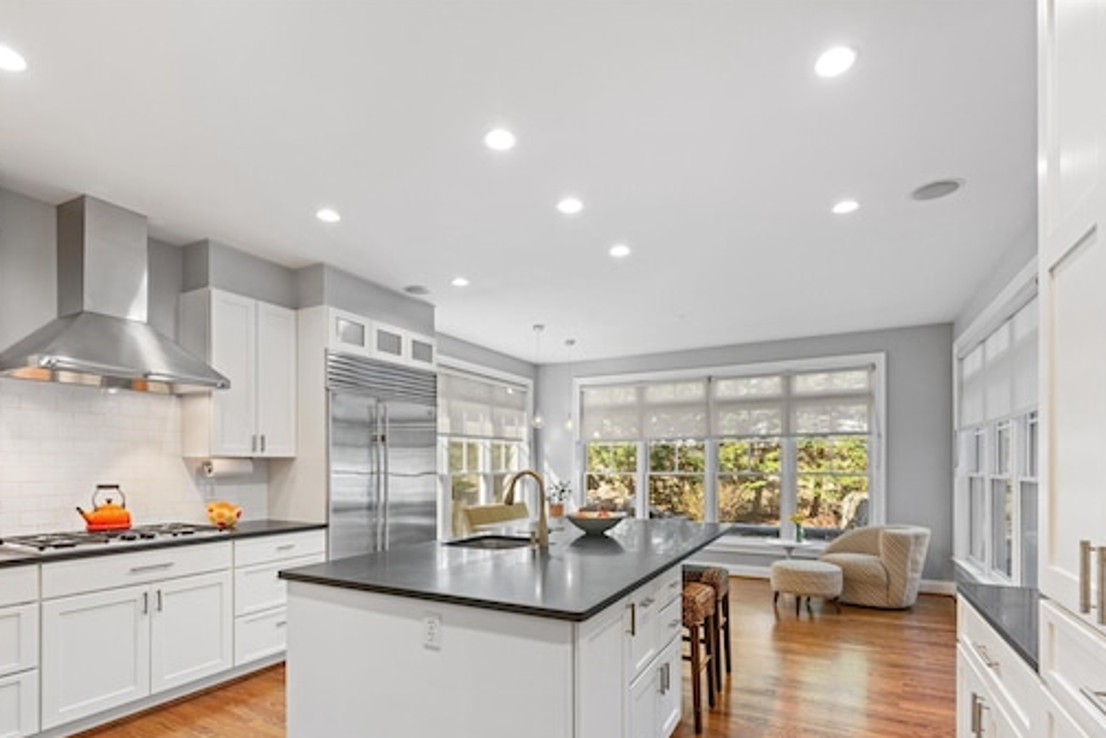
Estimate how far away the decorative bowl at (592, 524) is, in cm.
336.7
